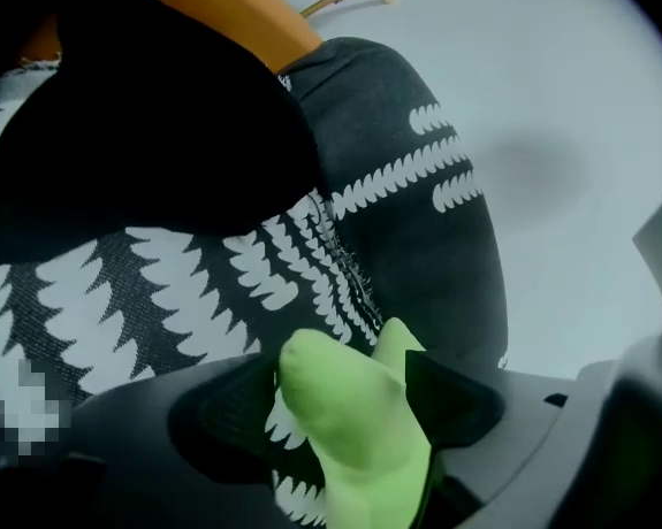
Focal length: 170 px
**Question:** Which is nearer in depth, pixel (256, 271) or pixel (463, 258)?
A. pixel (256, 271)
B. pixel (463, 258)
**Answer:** A

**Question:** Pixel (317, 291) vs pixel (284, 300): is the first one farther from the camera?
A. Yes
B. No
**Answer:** A

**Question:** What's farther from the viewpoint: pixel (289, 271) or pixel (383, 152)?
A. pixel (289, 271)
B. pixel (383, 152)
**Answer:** B

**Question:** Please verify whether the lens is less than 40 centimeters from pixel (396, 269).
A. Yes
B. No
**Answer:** A

